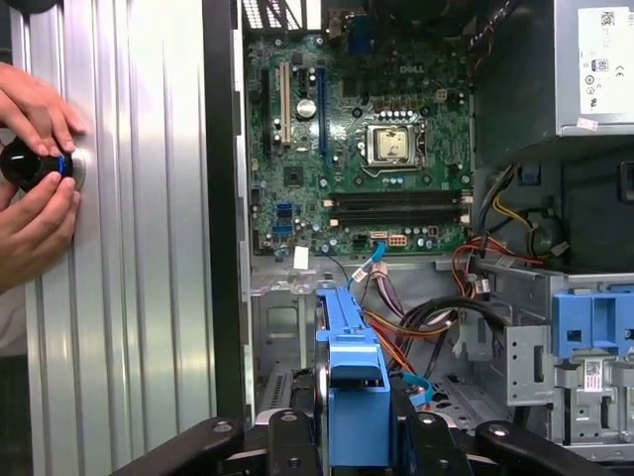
What depth does the camera see the spot at [403, 452] at? Write numbers in words.
=> Eleven centimetres.
Q: distance between the spot at [558, 385] and the spot at [596, 253]? Write numbers in words.
=> Sixteen centimetres.
Looking from the camera, how much further away is the spot at [103, 424] than the spot at [264, 281]? Write numbers in words.
=> Nine centimetres.
In this picture, how far from the camera is the spot at [64, 258]? Write numbers in words.
=> Forty-five centimetres.
